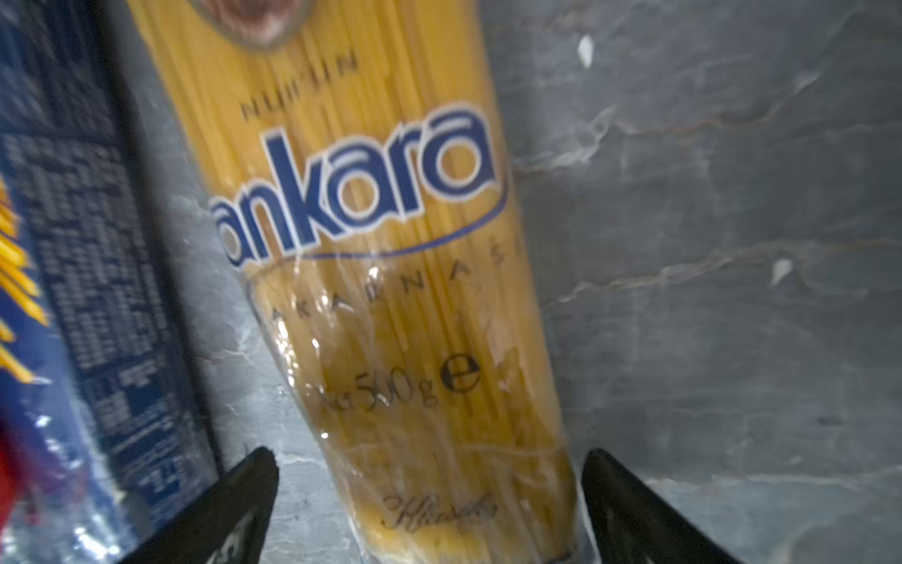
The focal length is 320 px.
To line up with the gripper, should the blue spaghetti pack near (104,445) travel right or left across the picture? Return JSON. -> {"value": "right"}
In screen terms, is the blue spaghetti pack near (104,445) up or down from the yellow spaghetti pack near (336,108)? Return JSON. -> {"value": "down"}
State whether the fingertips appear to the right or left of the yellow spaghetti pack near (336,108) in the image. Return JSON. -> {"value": "right"}
